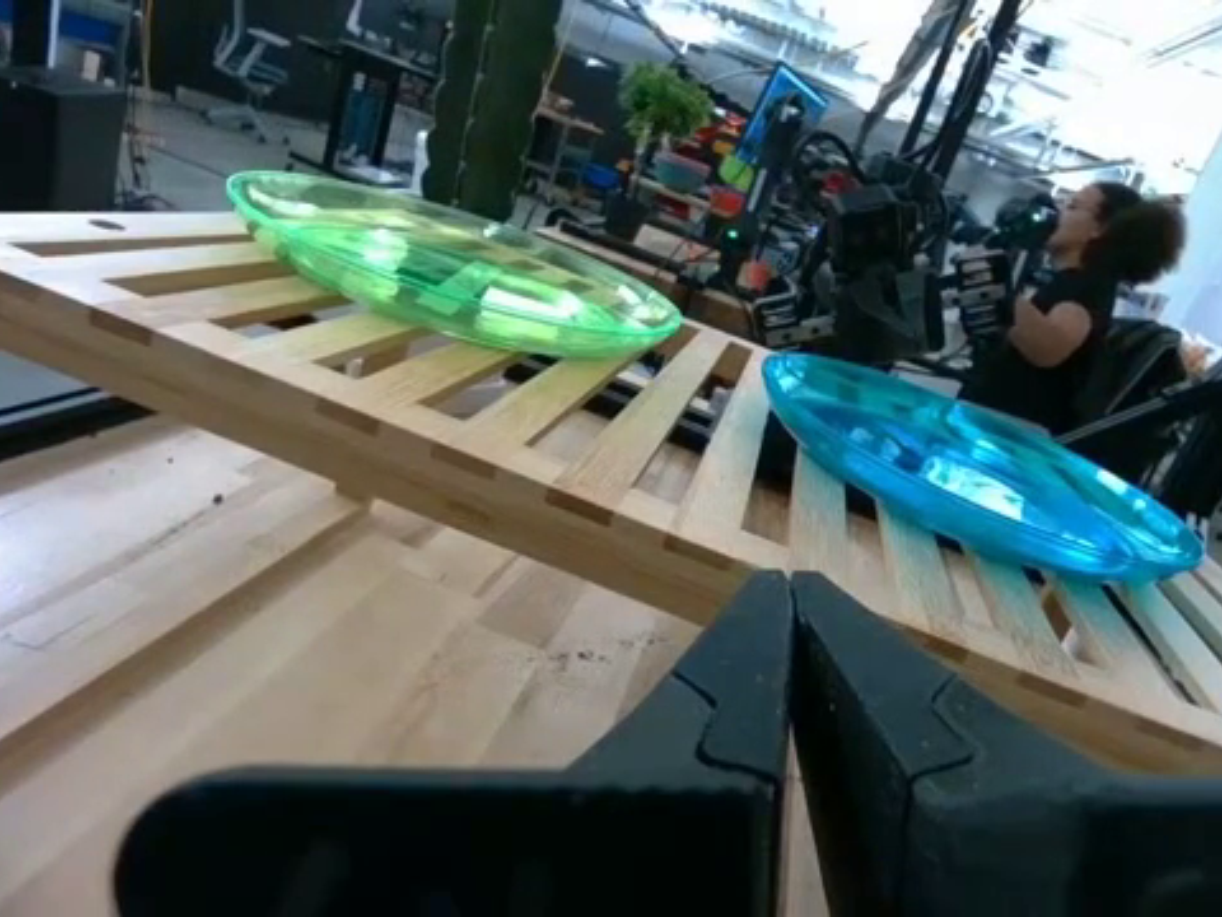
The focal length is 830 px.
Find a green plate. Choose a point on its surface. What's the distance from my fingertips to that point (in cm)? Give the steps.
Where the fingertips would meet: pixel (797, 608), depth ≈ 11.0 cm
Green plate: pixel (497, 306), depth ≈ 24.9 cm
Ahead = object depth - fingertip depth = 24.9 - 11.0 = 13.9 cm
Right of the fingertips ≈ -7.8 cm
Down from the fingertips ≈ -6.7 cm
Total distance = √(ahead² + right² + down²) = √(13.9² + (-7.8)² + (-6.7)²) = 17.3 cm
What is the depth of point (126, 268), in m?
0.206
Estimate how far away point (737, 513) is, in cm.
19.9
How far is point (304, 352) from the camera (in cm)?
19.7
